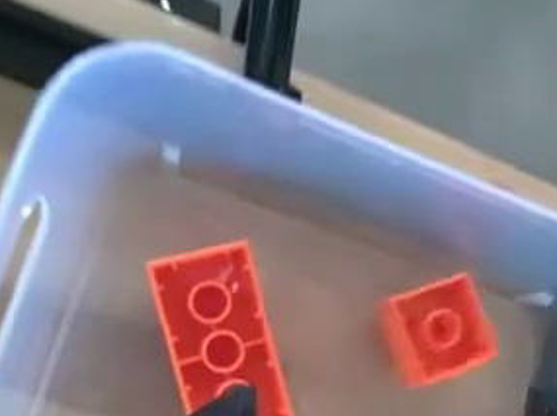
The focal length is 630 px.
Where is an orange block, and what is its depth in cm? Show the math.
Pixel: (436, 327)
Opposite edges: (423, 287), (454, 376)
Apparent size = √((454 - 423)² + (376 - 287)²) = 94 px
Real size ≈ 3.3 cm
Distance from the camera = focal length · real size / apparent size = 630 · 3.3 / 94 = 22.1 cm
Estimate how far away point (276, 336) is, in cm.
23.1
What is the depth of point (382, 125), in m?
0.24
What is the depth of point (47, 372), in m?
0.21
